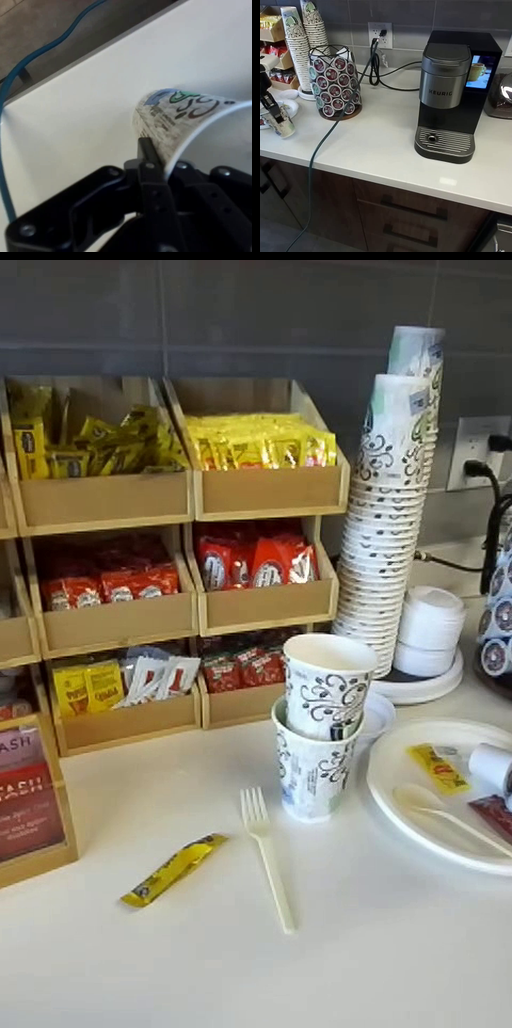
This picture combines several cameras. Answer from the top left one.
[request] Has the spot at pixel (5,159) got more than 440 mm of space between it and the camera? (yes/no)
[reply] No
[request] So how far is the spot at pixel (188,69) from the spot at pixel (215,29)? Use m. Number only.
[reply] 0.040
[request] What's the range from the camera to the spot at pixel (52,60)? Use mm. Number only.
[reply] 1083
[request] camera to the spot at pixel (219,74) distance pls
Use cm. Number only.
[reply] 25.0
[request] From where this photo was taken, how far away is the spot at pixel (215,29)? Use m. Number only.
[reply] 0.233
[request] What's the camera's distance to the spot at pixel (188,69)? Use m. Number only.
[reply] 0.248
